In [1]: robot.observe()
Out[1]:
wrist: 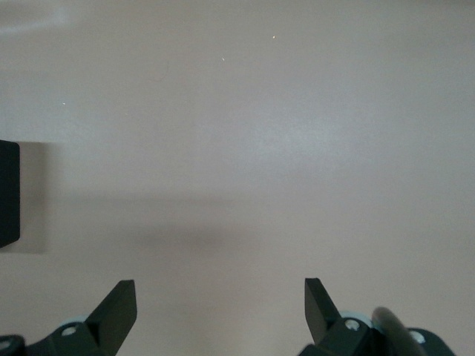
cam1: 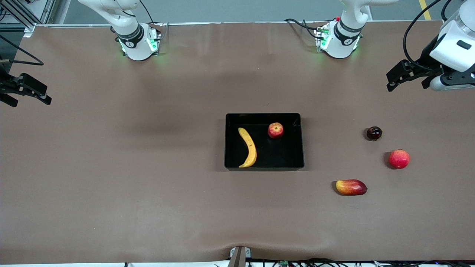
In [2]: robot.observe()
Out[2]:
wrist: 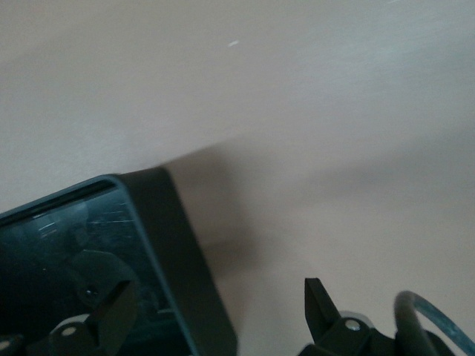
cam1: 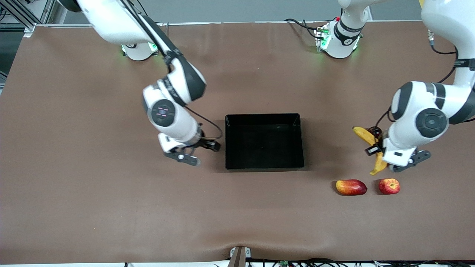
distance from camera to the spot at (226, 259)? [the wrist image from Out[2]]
Approximately 30.2 centimetres
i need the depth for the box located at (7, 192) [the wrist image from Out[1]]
Approximately 60.1 centimetres
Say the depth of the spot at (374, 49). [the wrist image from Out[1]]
Approximately 58.7 centimetres
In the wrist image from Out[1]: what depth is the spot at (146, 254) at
Approximately 63.8 centimetres
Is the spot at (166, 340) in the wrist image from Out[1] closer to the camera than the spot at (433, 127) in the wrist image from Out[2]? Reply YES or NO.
NO
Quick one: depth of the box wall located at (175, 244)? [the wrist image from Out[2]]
Approximately 23.3 centimetres
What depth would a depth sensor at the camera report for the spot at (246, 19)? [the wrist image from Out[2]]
Approximately 25.3 centimetres
